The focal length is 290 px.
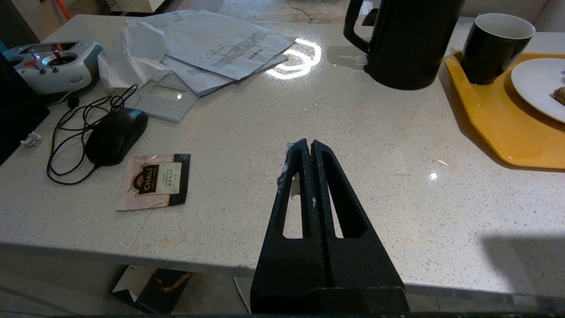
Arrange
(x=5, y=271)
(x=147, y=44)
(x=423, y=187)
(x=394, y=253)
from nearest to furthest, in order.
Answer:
(x=394, y=253)
(x=423, y=187)
(x=147, y=44)
(x=5, y=271)

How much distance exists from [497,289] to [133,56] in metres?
0.689

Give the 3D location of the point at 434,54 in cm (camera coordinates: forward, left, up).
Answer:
(48.8, -26.1, 18.6)

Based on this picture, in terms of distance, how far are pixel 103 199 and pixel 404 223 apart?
0.407 m

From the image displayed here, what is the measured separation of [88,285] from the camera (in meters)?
0.849

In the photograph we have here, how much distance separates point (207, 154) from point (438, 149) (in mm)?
356

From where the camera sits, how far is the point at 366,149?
1.452 feet

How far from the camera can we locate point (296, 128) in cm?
47.2

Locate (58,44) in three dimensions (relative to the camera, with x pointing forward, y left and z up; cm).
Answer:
(55.2, 43.8, 23.1)

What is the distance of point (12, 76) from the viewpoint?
432 mm

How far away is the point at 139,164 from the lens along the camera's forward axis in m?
0.417

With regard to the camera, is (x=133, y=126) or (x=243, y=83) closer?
(x=133, y=126)

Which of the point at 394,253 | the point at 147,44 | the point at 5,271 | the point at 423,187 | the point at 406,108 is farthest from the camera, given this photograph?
the point at 5,271

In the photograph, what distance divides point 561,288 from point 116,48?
76.3cm

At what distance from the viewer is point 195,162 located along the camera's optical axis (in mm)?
428

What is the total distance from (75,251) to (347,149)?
393 mm

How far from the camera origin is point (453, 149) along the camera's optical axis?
1.440 feet

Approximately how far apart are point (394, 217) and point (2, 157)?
0.590 metres

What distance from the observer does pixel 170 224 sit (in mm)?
370

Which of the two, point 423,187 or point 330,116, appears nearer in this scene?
point 423,187

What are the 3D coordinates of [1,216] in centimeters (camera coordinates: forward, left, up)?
(38.3, 37.9, -7.2)

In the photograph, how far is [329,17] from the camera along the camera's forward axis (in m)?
2.464

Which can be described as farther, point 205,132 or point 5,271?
point 5,271
